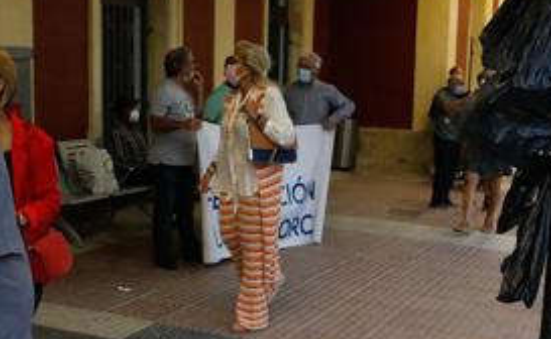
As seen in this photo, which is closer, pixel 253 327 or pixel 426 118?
pixel 253 327

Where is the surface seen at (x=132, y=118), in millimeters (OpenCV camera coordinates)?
(-1488, -531, 9063)

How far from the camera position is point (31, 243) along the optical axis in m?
3.41

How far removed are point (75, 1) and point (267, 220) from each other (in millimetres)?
3759

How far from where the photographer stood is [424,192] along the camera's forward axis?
12.1 meters

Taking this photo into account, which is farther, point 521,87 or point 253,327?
point 253,327

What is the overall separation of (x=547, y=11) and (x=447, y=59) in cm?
1244

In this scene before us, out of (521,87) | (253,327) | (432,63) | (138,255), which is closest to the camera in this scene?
(521,87)

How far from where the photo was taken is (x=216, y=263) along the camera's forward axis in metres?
7.51

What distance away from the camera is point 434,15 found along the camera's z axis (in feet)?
45.3

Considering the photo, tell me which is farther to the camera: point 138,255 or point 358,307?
point 138,255

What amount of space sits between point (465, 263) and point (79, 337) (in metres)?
3.79

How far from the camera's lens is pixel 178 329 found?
5654mm

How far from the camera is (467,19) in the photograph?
1583 centimetres

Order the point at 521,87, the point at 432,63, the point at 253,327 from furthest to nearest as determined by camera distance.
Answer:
the point at 432,63 → the point at 253,327 → the point at 521,87

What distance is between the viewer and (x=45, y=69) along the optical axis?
801 cm

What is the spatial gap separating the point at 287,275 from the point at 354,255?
3.34ft

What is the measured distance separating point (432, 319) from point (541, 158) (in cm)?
430

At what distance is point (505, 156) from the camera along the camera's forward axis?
6.41 feet

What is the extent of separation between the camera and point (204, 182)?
6.38 meters

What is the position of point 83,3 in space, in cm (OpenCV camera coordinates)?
(-185, -160, 847)

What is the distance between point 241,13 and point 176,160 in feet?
14.9

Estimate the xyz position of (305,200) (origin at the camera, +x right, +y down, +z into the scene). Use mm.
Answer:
(280, 293, 8128)
